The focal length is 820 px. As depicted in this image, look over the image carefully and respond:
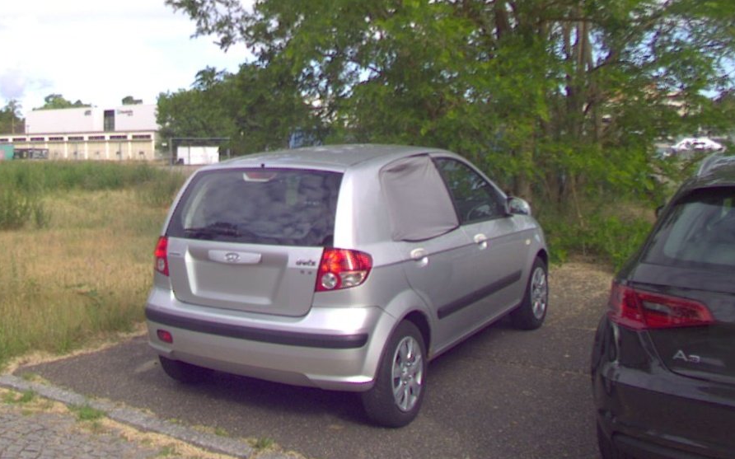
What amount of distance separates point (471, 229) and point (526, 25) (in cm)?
694

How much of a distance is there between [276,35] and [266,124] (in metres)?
2.03

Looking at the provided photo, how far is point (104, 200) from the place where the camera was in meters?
21.1

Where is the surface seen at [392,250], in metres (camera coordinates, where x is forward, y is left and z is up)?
(4.42, -0.12, -0.10)

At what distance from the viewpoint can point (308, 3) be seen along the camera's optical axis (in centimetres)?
796

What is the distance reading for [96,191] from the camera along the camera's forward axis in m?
22.7

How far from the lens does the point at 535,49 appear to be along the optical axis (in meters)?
11.1

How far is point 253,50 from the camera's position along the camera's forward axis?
1155 centimetres

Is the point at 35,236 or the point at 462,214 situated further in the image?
the point at 35,236

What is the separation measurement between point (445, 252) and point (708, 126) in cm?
1230

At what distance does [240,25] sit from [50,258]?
421 cm

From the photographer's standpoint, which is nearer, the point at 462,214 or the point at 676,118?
the point at 462,214

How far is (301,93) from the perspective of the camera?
942 centimetres

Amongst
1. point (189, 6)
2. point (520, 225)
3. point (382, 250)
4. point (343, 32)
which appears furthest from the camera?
point (189, 6)

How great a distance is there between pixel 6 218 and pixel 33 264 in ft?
12.9

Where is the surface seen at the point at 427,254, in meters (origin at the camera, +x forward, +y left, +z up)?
(4.79, -0.31, -0.13)

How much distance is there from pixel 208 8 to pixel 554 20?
463 centimetres

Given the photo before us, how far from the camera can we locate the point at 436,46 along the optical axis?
8.60 metres

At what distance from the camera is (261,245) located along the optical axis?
15.0 feet

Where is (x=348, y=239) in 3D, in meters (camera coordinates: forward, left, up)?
(4.36, 0.11, -0.05)

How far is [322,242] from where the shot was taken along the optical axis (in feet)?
14.2

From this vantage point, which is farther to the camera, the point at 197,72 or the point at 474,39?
the point at 197,72

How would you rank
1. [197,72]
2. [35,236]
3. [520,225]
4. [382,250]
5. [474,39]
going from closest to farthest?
1. [382,250]
2. [520,225]
3. [474,39]
4. [197,72]
5. [35,236]
